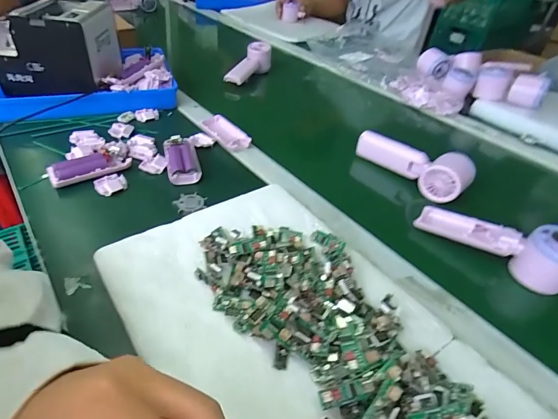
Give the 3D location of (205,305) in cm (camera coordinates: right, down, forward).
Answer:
(-7.0, 9.0, 33.4)

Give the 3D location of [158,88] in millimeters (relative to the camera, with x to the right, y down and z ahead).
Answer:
(-222, -221, 641)

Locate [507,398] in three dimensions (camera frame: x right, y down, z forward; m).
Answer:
(0.184, 0.153, 0.312)

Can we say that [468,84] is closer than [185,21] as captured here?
Yes

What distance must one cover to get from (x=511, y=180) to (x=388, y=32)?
2.356 feet

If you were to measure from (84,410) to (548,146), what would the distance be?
787 millimetres

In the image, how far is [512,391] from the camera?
1.038 feet

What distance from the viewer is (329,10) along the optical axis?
1364mm

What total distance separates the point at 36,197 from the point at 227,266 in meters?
0.278

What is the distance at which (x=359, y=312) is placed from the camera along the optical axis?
1.092ft

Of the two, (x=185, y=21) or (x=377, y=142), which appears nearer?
(x=377, y=142)

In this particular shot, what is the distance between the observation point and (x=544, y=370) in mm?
342

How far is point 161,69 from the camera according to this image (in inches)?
26.06

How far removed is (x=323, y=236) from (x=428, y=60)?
629mm

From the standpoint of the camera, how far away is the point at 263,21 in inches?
48.15

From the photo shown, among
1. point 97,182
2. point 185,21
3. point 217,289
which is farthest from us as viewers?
point 185,21

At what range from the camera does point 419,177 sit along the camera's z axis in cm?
54.4

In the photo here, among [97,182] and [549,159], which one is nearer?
[97,182]

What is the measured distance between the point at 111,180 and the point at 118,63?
304 millimetres

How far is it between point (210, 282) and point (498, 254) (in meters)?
0.327

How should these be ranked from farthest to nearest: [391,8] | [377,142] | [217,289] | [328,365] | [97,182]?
[391,8] > [377,142] > [97,182] > [217,289] > [328,365]

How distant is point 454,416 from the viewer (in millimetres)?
251

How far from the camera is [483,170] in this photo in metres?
0.832
